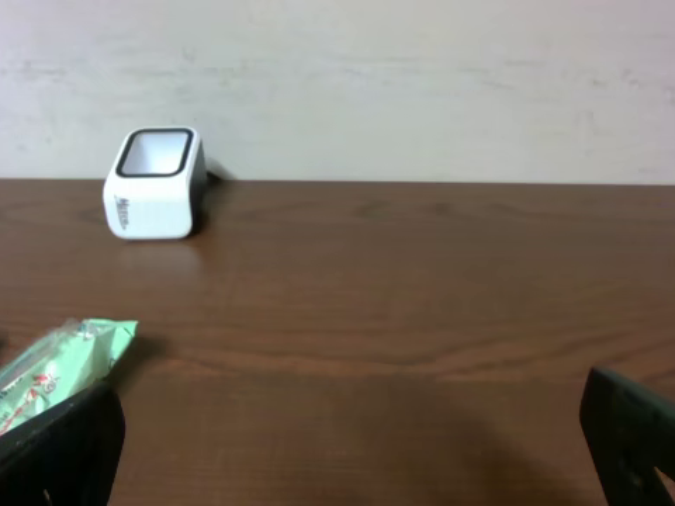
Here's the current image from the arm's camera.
The straight-line distance between the surface at (515, 390) and the surface at (487, 472) is 7 centimetres.
The segment joining the surface at (570, 404) and the surface at (359, 322) has a length of 16 centimetres.
Looking through the camera, the surface at (570, 404) is about 29 centimetres away.
Of the pair the surface at (173, 304) and the surface at (463, 470), the one farther out is the surface at (173, 304).
From the lens, the surface at (643, 402) is about 8 centimetres away.
